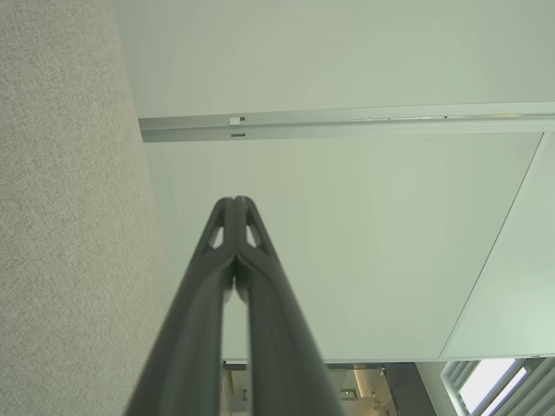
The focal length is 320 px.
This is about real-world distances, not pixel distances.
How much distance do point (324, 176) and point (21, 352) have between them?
769 millimetres

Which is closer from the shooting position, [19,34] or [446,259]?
[19,34]

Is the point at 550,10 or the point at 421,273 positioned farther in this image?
the point at 421,273

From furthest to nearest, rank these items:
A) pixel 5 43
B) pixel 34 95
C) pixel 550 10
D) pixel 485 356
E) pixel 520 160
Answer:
1. pixel 485 356
2. pixel 520 160
3. pixel 550 10
4. pixel 34 95
5. pixel 5 43

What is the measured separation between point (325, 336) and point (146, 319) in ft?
3.21

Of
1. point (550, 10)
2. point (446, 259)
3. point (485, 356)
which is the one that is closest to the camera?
point (550, 10)

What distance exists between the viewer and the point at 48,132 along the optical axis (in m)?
0.20

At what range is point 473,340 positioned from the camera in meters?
1.30

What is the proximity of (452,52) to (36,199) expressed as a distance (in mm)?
837

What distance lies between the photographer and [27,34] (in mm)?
175

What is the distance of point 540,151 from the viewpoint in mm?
888

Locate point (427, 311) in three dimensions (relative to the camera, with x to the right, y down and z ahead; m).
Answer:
(0.510, 0.354, 1.197)

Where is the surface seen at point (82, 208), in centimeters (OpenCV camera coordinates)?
(-16.2, 0.1, 24.4)

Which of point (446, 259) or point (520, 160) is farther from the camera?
point (446, 259)

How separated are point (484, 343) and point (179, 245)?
1.18 meters

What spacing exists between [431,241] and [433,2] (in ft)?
2.11

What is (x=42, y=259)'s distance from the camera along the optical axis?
0.20 m

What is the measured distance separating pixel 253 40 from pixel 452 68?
1.471 feet

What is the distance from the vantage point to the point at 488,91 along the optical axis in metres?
0.79

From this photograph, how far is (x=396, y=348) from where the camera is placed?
51.64 inches

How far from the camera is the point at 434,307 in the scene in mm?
1190

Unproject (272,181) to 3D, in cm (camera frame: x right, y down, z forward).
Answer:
(-1.3, -7.3, 86.4)

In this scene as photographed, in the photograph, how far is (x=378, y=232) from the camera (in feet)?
3.23
